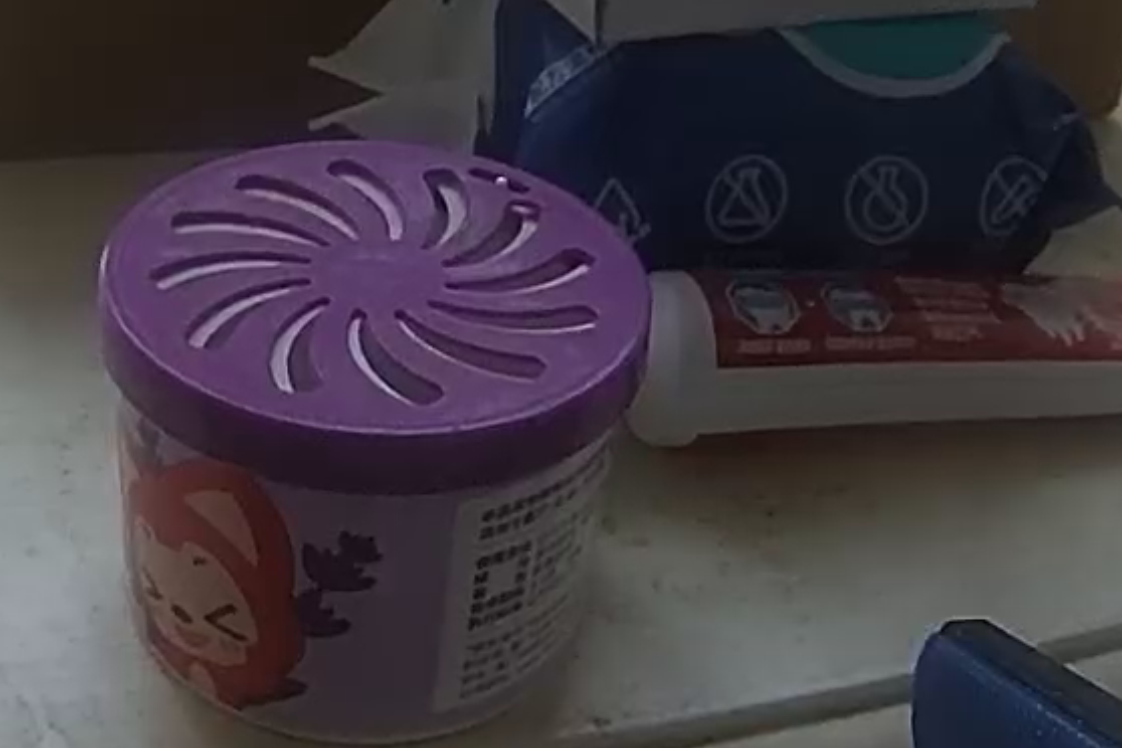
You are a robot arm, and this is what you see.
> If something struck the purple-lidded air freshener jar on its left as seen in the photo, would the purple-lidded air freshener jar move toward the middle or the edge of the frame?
the middle
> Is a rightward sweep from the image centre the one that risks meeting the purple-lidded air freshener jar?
no
